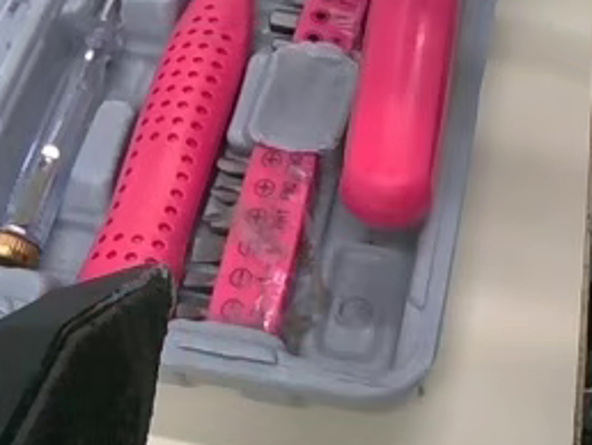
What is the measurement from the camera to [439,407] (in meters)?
0.195

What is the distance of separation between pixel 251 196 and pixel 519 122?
0.075 meters

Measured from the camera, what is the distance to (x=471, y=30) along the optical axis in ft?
0.753

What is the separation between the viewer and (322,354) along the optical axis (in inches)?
7.79

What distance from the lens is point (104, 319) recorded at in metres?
0.082

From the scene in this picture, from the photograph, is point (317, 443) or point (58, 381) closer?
point (58, 381)

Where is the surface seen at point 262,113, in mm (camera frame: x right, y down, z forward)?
(-7, -26, 218)

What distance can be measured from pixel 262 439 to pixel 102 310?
0.118 m

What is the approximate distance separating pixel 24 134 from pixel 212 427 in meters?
0.085

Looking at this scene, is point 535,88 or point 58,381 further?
point 535,88

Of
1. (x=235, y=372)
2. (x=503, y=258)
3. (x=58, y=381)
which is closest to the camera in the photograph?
(x=58, y=381)

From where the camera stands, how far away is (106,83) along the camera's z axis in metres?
0.237

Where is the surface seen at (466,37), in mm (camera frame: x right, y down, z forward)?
(45, -47, 229)

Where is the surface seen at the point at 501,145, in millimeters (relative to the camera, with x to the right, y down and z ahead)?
(54, -20, 229)

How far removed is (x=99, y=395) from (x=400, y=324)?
12.5cm

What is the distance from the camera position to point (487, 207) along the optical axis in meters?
0.220

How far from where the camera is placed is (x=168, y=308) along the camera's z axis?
0.337ft

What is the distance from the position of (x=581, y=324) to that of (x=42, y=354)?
0.157m

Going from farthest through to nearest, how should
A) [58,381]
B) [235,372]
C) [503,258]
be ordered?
[503,258], [235,372], [58,381]

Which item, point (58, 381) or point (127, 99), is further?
point (127, 99)

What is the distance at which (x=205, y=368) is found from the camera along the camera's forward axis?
187 mm

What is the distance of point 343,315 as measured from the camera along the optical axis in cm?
20.3
